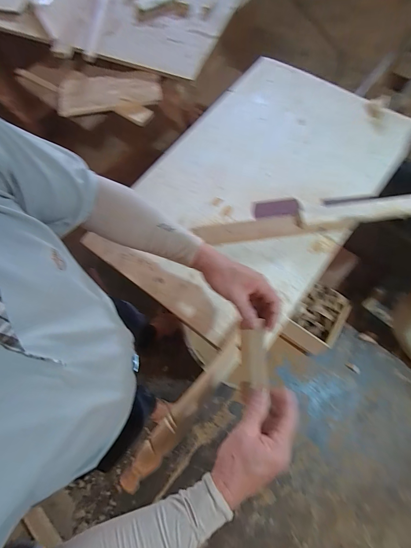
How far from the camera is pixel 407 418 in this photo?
139.6 centimetres

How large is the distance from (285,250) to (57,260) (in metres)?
0.494

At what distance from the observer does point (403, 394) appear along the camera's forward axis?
4.667ft

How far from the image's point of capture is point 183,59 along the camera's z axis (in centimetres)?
104.4

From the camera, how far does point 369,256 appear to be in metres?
1.278

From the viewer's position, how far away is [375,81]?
112.5 cm

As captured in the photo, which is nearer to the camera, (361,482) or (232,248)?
(232,248)

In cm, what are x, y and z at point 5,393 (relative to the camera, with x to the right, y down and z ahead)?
(-16.7, 10.0, 24.1)

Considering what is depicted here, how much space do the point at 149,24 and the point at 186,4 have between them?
0.166 m

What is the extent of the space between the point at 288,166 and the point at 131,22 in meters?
0.974

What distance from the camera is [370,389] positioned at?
145.0cm

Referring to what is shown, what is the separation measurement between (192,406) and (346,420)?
4.031ft

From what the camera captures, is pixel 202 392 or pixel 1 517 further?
pixel 202 392

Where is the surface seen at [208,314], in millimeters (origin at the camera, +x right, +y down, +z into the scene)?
(6, 92, 644)

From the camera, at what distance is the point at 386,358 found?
4.879ft

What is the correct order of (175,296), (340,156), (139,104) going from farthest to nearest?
(139,104)
(340,156)
(175,296)

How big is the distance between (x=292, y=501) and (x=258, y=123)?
1.547 metres

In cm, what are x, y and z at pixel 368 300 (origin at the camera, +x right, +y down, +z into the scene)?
(92.0, 14.9, 161.3)

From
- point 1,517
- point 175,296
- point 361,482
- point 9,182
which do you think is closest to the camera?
point 1,517

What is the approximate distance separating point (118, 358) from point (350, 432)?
143.0 cm

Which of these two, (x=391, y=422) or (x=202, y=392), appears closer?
(x=202, y=392)

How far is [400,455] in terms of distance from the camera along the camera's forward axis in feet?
4.462

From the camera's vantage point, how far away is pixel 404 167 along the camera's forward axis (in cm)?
85.0
